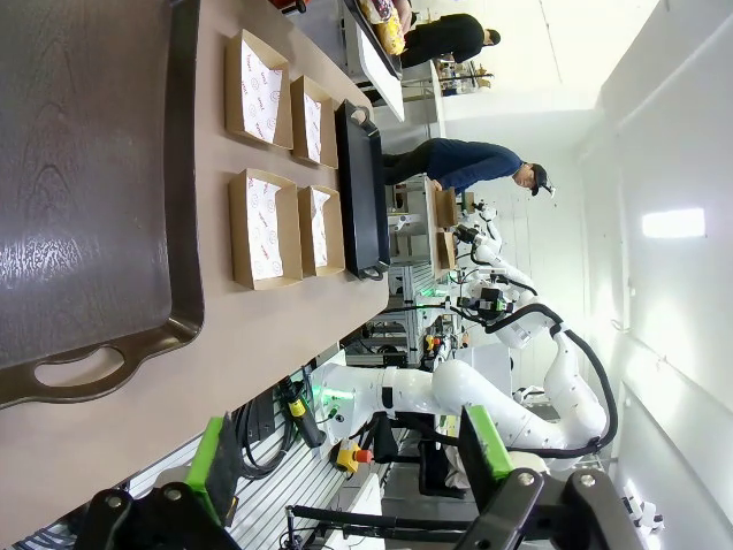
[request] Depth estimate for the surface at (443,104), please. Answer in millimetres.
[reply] 4114 mm
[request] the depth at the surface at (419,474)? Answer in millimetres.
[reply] 3212 mm
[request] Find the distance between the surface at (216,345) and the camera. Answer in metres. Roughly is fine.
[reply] 0.44 m
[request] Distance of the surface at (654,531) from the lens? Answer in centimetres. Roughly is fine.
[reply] 70 cm
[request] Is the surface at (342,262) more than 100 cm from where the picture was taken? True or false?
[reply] False
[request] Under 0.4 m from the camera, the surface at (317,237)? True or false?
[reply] False
